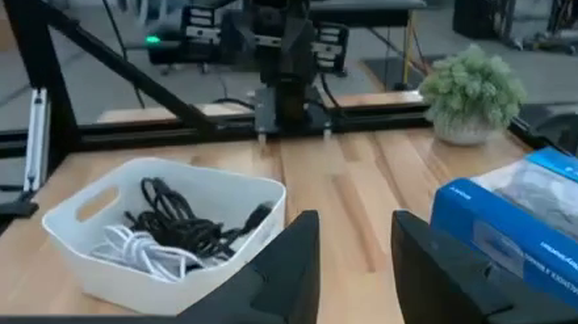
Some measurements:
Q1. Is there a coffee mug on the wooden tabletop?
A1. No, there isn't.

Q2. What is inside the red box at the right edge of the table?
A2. The box at the right edge is blue, not red, and it holds something greyish that looks wrapped in clear plastic.

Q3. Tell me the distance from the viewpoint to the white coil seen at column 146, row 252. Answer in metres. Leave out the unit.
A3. 0.399

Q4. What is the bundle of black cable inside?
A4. A white plastic bin

